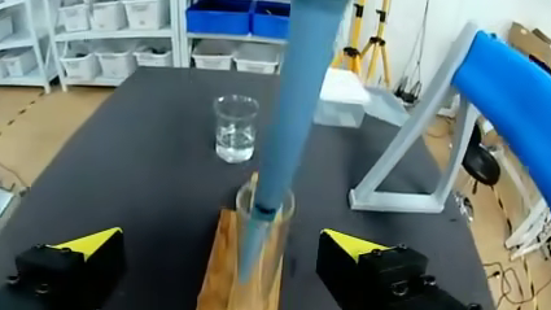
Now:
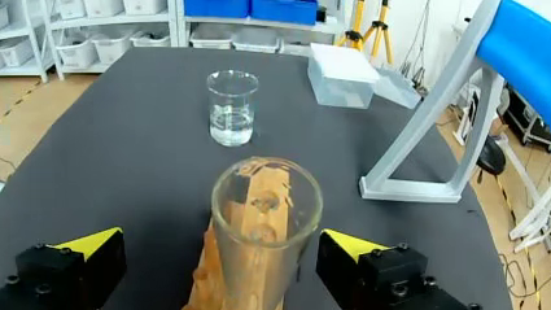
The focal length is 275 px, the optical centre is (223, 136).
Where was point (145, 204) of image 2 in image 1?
[158, 213]
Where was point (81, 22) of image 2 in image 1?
[84, 35]
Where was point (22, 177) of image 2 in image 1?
[40, 186]
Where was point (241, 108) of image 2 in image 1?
[244, 128]
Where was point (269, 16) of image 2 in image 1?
[269, 33]
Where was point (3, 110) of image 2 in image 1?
[6, 120]
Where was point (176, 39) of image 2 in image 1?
[179, 54]
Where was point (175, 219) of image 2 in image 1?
[185, 226]
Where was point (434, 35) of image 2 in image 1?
[431, 49]
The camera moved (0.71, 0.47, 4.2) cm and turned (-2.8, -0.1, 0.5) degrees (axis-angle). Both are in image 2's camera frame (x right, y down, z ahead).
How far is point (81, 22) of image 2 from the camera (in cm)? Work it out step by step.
Match in image 1: (84, 35)
Lens distortion: too large to triangulate
Estimated depth ~ 179.9 cm
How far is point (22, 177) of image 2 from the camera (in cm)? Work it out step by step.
Match in image 1: (40, 186)
Lens distortion: too large to triangulate
Estimated depth ~ 31.2 cm
